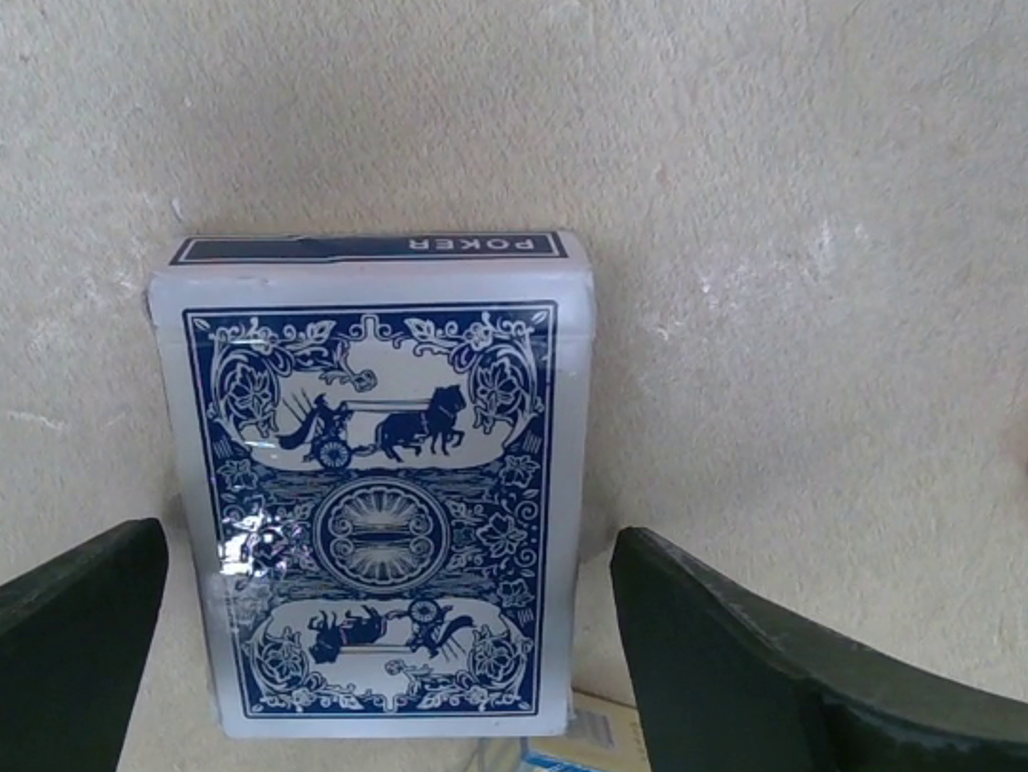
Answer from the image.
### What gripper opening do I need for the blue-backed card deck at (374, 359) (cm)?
Approximately 6.4 cm.

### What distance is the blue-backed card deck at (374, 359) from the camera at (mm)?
Its depth is about 123 mm.

